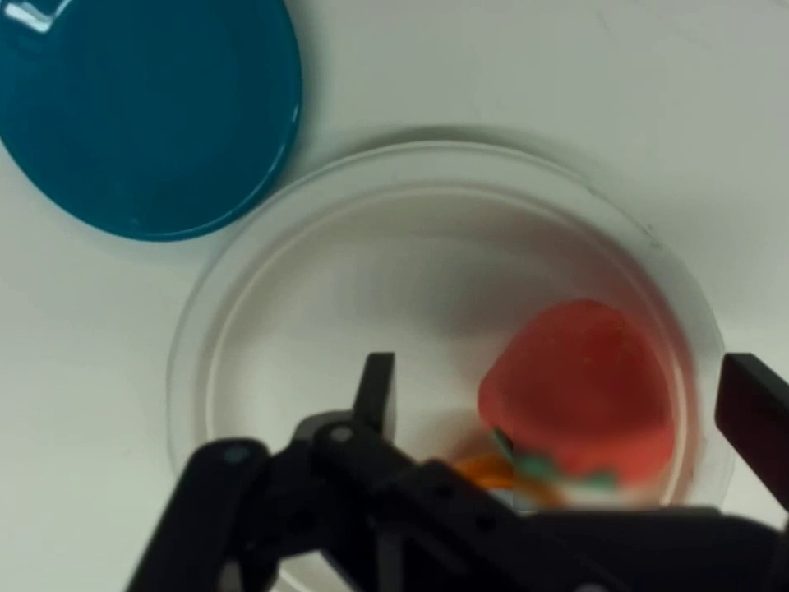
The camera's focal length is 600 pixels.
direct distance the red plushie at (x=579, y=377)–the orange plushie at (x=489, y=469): 51 millimetres.
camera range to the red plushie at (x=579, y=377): 164 millimetres.
